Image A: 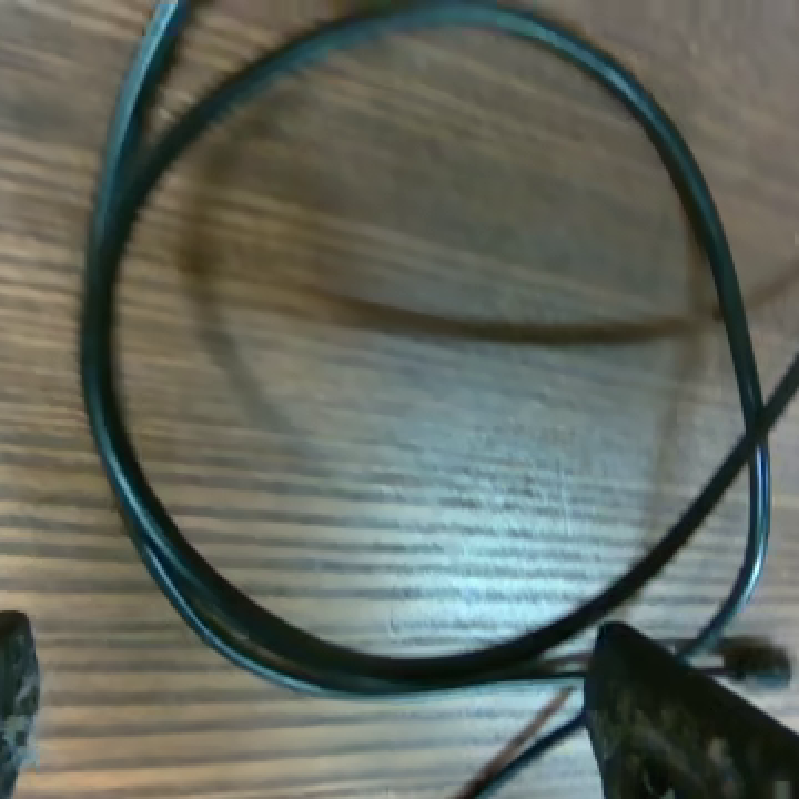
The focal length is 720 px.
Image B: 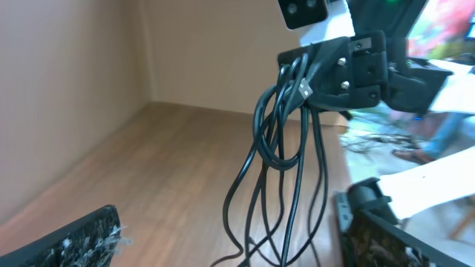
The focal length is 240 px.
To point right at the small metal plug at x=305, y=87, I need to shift 0.055 m to the right and 0.020 m up.
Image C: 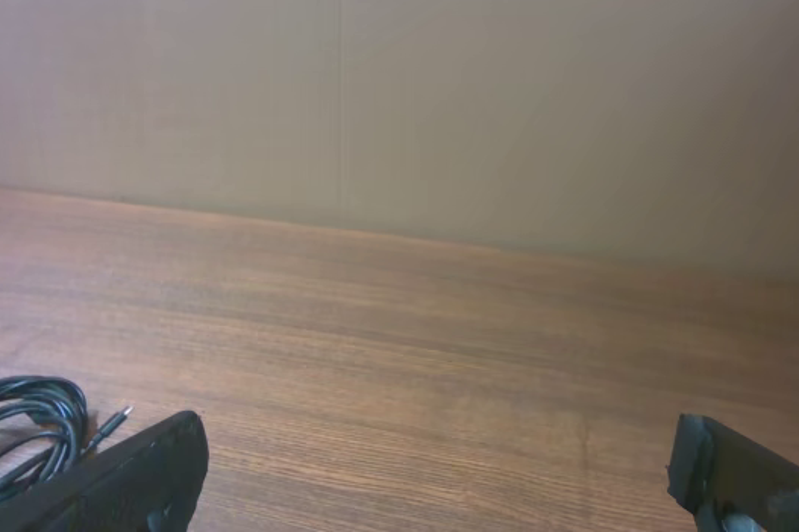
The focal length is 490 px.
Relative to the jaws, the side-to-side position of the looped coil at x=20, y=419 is 0.284 m to the left.
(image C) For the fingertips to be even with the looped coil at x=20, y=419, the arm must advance 0.176 m.
